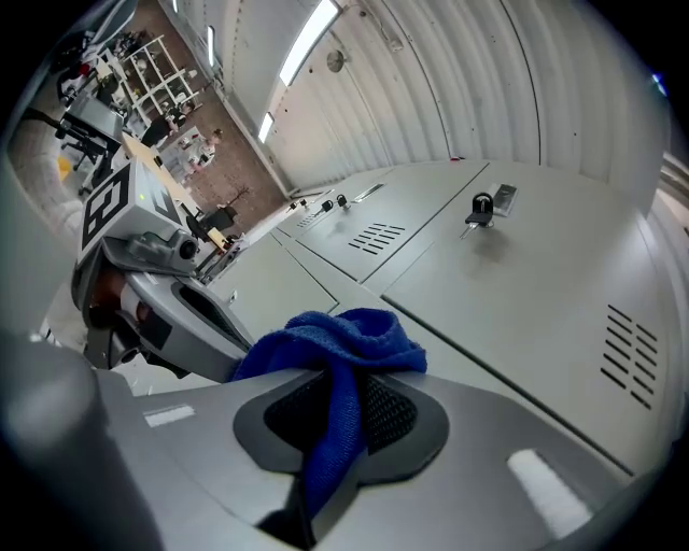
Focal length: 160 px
> Camera distance of the spot at pixel [256, 271] (meters)? Return JSON.
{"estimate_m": 0.346}
> Compare the depth of the spot at pixel [238, 352] and the spot at pixel [226, 286]; which is closer to the camera? Return JSON.
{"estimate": "spot at pixel [238, 352]"}
> What's the distance from my viewpoint to the spot at pixel [251, 137] (meters)? Return JSON.
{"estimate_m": 3.105}
> Tell me the distance from the viewpoint to the spot at pixel [339, 309]. Use meters. Return JSON.
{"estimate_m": 0.160}
> Calculate the distance from the spot at pixel [214, 336] to the spot at pixel [226, 286]. Use meters. Return JSON.
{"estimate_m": 0.387}
> is the spot at pixel [214, 336] nearer to camera compared to the spot at pixel [437, 320]
Return JSON.
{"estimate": true}
